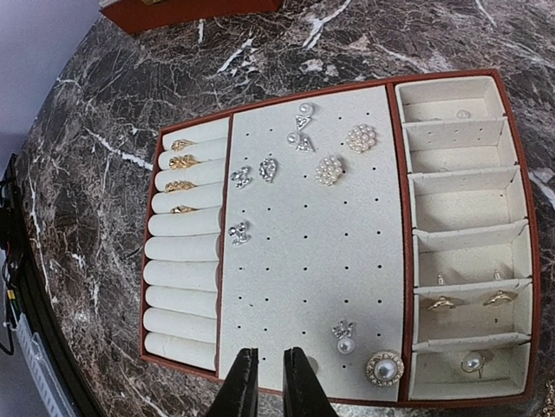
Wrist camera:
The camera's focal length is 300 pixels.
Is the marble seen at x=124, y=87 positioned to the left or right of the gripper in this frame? The marble seen at x=124, y=87? left.
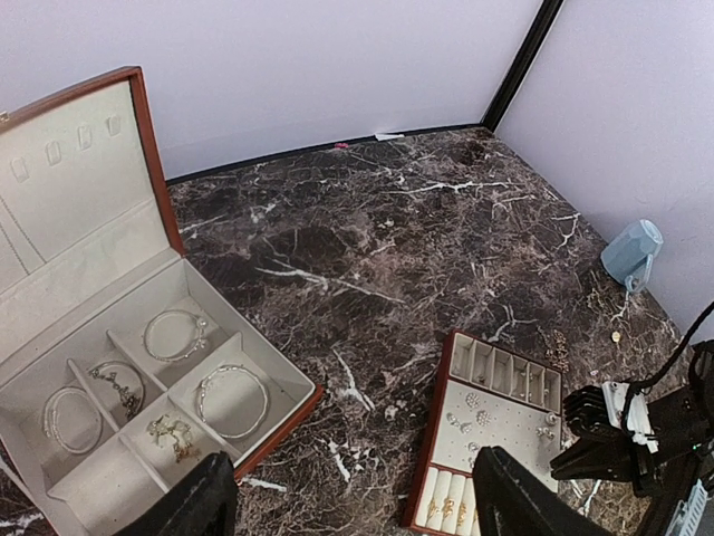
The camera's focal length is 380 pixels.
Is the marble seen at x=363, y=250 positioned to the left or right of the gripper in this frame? The marble seen at x=363, y=250? right.
